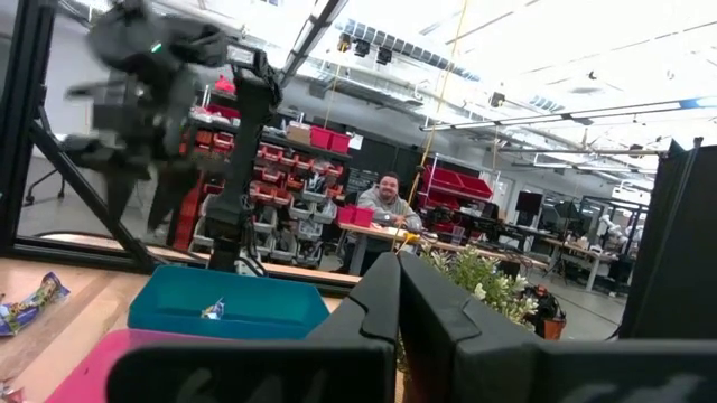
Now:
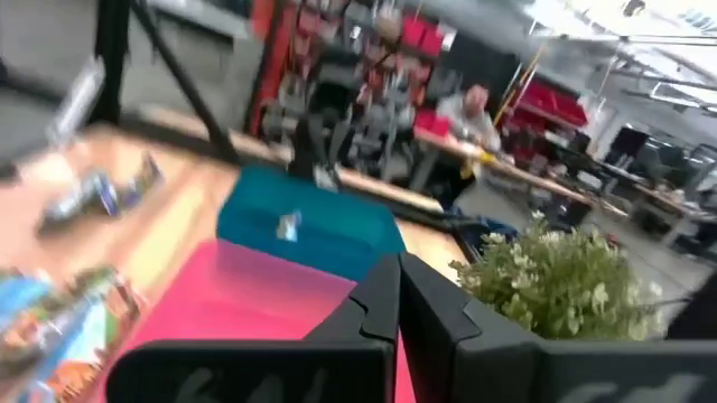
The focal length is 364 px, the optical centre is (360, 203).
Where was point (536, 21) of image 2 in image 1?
[428, 119]
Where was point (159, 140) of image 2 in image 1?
[64, 264]
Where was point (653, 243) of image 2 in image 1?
[581, 289]
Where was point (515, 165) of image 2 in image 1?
[438, 238]
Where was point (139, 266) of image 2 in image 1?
[33, 383]
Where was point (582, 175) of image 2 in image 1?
[501, 239]
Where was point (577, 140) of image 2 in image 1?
[488, 209]
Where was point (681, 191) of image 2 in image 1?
[585, 238]
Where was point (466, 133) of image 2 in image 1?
[388, 218]
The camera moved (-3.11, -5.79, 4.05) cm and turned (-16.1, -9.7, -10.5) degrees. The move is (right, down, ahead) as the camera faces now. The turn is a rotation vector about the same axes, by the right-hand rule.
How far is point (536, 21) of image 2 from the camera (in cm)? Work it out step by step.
Same point in image 1: (428, 119)
Lens distortion: small
With the camera's turn undone = (428, 119) rotated by (16.1, 9.7, 10.5) degrees = (534, 16)
Parallax in y = 16 - 21 = -5 px, too small to triangulate
Depth by eye ≈ 383.4 cm
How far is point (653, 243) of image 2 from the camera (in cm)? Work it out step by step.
Same point in image 1: (581, 289)
Lens distortion: small
With the camera's turn undone = (581, 289) rotated by (16.1, 9.7, 10.5) degrees = (651, 237)
Parallax in y = 237 - 243 = -6 px, too small to triangulate
Depth by eye ≈ 419.9 cm
